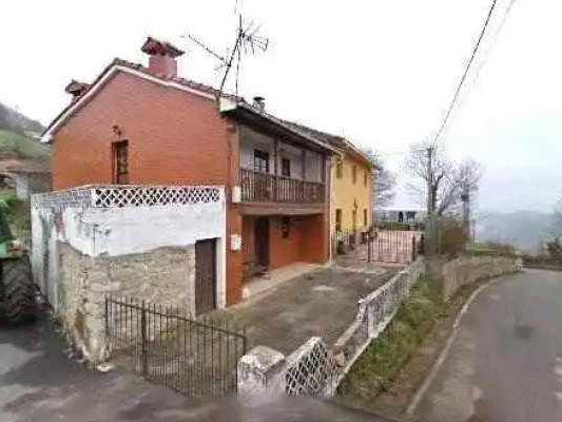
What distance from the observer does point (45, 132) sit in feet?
52.5

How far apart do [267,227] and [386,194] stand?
135ft

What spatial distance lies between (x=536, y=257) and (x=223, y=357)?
127ft

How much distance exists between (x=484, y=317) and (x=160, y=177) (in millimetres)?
12877

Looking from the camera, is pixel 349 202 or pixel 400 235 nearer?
pixel 349 202

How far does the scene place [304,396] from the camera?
5.43m

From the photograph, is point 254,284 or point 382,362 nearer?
point 382,362

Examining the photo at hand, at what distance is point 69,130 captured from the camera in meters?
15.0

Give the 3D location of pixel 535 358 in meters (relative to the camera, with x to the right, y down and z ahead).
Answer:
(6.86, 3.97, 11.19)

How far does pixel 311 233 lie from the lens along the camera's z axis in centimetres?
1744

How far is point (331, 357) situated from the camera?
718 cm

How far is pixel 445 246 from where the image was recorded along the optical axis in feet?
65.8

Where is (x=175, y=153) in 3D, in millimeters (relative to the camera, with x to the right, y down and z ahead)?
(-2966, -1617, 11530)

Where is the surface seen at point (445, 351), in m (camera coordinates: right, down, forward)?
(4.43, 3.79, 11.13)

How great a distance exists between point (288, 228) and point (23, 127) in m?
72.2

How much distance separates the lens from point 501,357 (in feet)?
36.3

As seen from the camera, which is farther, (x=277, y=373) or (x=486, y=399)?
(x=486, y=399)

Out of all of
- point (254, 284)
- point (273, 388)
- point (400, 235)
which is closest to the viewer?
point (273, 388)

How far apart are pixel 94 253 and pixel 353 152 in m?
16.5

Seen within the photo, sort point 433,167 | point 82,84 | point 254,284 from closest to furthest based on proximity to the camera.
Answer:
point 254,284, point 82,84, point 433,167

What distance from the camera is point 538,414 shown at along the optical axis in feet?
26.0

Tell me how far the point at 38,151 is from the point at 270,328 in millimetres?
53483

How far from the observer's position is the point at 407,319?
39.3 feet
